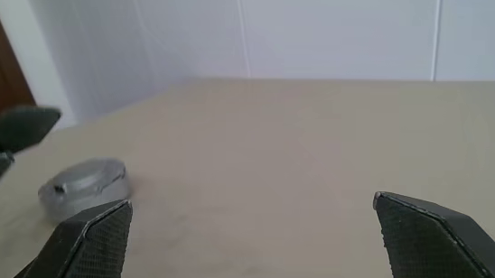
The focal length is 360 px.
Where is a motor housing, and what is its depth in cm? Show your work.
Location: (82, 187)
Edge pixels: (41, 202), (127, 172)
Span in the image = √((127 - 41)² + (202 - 172)²) = 91 px
Physical span ≈ 8.9 cm
Depth = focal length · physical span / span in the image = 360 · 8.9 / 91 = 35.2 cm
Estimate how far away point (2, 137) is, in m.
0.220
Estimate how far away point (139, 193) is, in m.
0.383
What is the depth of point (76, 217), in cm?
8.2
